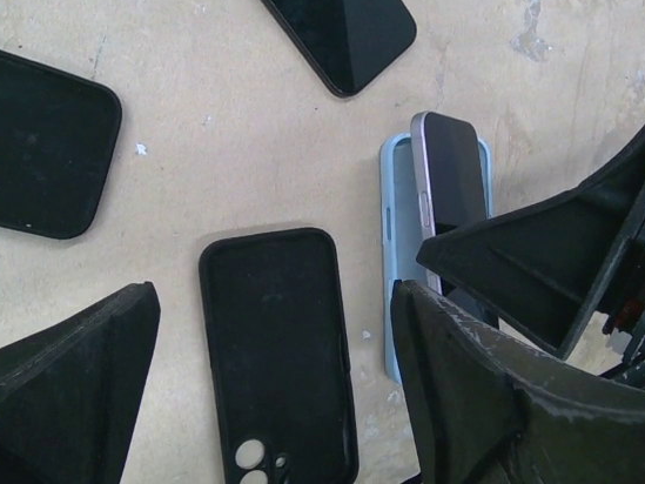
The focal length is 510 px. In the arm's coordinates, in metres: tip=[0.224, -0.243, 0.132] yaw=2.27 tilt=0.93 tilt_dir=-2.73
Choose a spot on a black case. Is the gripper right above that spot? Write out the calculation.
Black case: at (276, 354)
Spot straight below the gripper: (203, 266)
Offset right in the image ~ 0.041 m
Offset up in the image ~ -0.049 m
Image right, in the arm's axes = (cos(yaw), sin(yaw)) = (cos(2.27), sin(2.27)) = (-0.644, 0.765)
Image up, in the arm's axes = (-sin(yaw), cos(yaw)) = (-0.765, -0.644)
Move = offset right * image right + offset up * image up = 0.041 * (-0.644, 0.765) + (-0.049) * (-0.765, -0.644) = (0.011, 0.063) m
New position = tip + move = (0.224, -0.243) + (0.011, 0.063) = (0.235, -0.180) m
Length of the move = sqrt(0.011**2 + 0.063**2) = 0.064 m
Lined up (within 0.02 m)? 0.064 >= 0.02, so no
